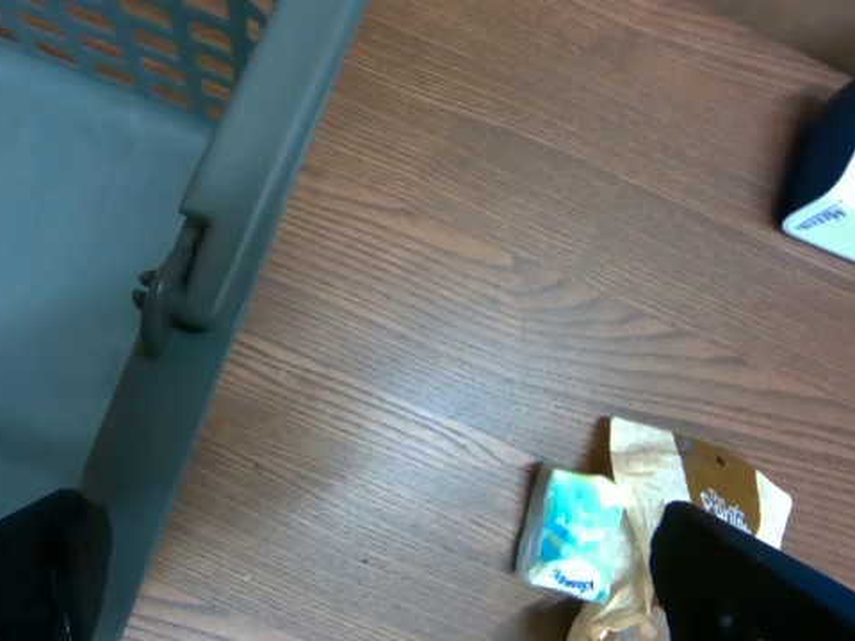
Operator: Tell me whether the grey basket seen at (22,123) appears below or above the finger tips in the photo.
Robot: above
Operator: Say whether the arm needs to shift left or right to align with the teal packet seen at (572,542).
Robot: right
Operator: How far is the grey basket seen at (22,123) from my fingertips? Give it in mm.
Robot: 365 mm
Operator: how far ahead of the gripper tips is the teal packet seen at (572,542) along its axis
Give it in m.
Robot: 0.185 m
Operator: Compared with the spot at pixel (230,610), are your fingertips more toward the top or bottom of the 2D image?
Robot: top
